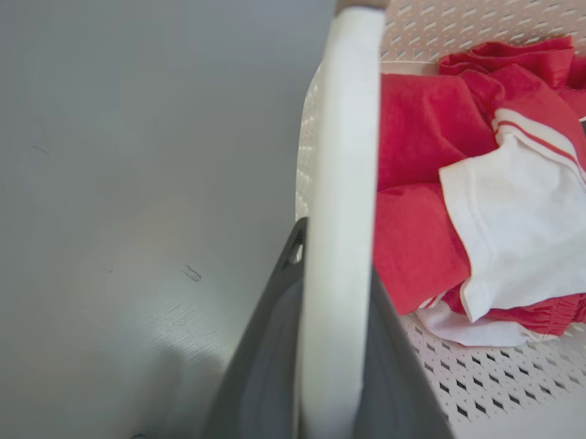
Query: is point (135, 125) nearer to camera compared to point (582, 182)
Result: No.
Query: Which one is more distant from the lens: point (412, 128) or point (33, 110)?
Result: Point (33, 110).
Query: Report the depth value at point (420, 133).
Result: 15.6 cm.
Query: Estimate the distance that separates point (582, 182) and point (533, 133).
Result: 4.0 cm.
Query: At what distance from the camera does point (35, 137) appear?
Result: 24.4 cm.
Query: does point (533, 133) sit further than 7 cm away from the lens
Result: Yes.
